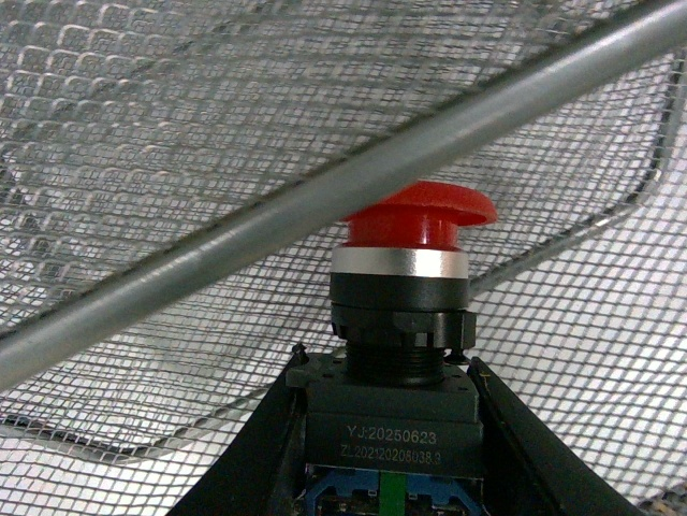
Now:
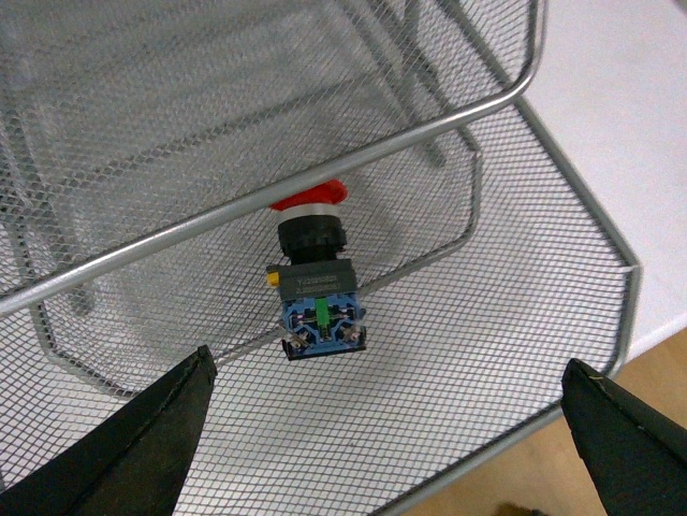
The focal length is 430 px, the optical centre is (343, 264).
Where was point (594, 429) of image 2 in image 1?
on the gripper
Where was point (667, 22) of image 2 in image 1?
out of view
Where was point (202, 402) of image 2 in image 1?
on the gripper
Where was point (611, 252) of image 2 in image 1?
out of view
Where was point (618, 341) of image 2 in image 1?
out of view
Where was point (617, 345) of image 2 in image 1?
out of view
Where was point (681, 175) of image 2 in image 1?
out of view
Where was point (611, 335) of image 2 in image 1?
out of view
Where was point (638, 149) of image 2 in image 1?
out of view
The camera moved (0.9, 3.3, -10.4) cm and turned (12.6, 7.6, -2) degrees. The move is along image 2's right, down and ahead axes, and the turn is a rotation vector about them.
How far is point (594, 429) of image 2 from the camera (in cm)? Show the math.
Same point in image 1: it moves with the camera, so can't triangulate
Depth by eye: about 8.9 cm
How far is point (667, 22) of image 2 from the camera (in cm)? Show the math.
Same point in image 1: out of view, so can't triangulate
Depth by eye: about 38.9 cm
